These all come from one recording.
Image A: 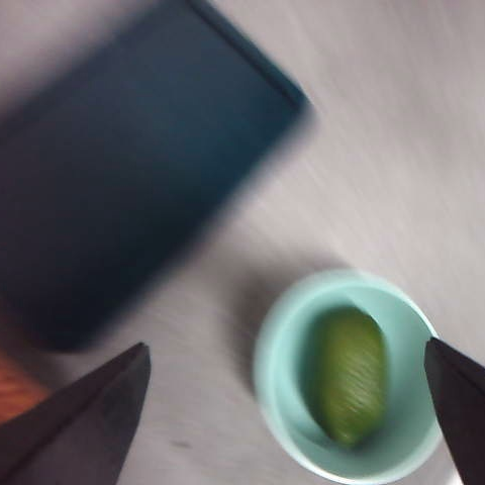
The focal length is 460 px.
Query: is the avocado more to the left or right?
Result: Right.
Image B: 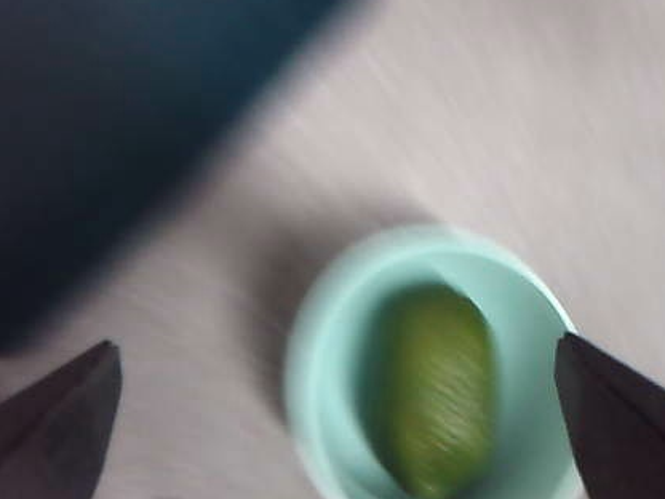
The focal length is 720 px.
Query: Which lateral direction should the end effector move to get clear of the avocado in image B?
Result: Left.
